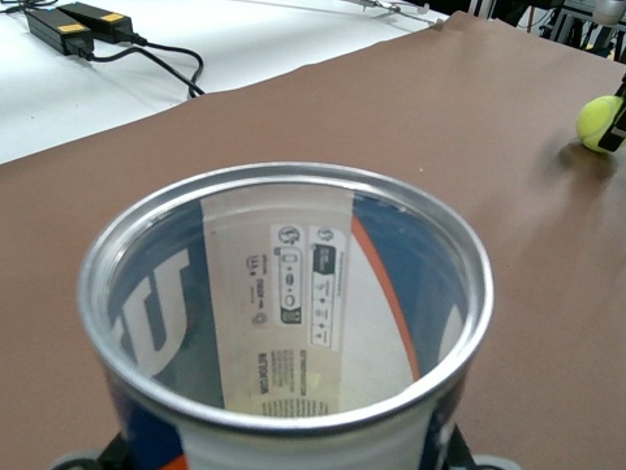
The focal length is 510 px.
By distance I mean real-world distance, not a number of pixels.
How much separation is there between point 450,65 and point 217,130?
444 millimetres

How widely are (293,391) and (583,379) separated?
0.26 metres

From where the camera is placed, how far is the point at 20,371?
0.31m

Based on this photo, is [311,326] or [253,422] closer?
[253,422]

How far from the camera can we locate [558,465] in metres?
0.29

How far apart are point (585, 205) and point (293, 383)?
0.46m

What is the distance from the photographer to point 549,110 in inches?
28.28

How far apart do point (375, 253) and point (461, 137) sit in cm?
51.4

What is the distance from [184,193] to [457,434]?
0.318ft

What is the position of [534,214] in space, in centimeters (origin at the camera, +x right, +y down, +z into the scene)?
(22.3, -2.1, 50.0)

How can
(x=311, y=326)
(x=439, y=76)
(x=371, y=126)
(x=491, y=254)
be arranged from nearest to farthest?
(x=311, y=326) < (x=491, y=254) < (x=371, y=126) < (x=439, y=76)

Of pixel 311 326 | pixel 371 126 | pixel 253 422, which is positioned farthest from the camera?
pixel 371 126

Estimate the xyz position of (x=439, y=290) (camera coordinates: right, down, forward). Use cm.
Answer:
(3.4, 1.5, 13.3)

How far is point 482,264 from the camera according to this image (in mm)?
114

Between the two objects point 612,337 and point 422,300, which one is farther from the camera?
point 612,337

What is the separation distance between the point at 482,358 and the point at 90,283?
11.85 inches

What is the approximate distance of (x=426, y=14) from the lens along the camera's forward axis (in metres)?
1.05

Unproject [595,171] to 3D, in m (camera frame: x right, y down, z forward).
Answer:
(0.336, -0.076, 0.588)

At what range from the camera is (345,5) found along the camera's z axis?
1053mm

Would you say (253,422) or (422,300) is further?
(422,300)

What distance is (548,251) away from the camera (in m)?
0.45

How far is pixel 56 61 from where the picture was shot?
2.255 feet

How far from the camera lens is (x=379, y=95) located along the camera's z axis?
2.257 ft
